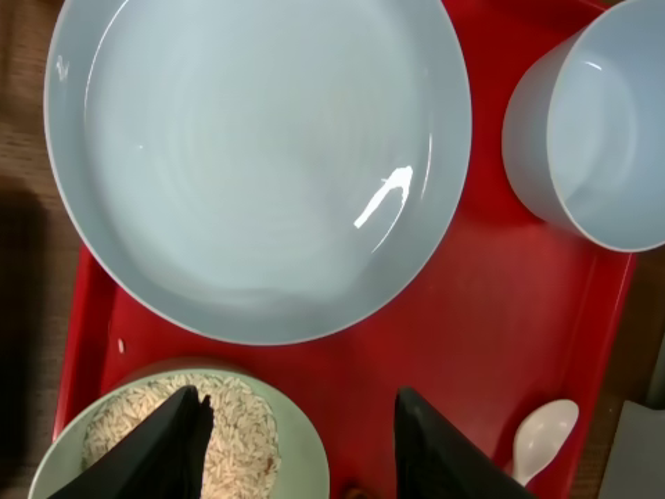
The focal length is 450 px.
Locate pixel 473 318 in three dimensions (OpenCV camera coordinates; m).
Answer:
(0.081, 0.040, 0.267)

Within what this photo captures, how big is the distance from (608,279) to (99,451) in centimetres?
29.6

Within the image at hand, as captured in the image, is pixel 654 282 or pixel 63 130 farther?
pixel 654 282

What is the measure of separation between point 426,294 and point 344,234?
63 millimetres

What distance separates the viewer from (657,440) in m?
0.298

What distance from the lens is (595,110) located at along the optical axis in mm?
266

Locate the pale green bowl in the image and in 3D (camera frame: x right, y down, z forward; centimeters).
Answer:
(301, 430), at (-1.4, 8.2, 20.3)

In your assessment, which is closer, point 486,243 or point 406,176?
point 406,176

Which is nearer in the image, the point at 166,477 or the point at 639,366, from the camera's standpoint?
the point at 166,477

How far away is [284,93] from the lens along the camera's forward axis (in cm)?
20.7

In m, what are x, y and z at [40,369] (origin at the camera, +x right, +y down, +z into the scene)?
(-0.134, 0.055, 0.195)

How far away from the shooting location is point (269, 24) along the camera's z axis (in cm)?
19.8

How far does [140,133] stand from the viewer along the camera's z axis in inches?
7.13

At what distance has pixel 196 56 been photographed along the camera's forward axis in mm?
188

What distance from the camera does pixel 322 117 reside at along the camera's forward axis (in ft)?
0.703

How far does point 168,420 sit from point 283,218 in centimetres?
14.8

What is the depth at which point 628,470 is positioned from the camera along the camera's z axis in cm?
31.0

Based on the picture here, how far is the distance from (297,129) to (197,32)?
0.195 feet
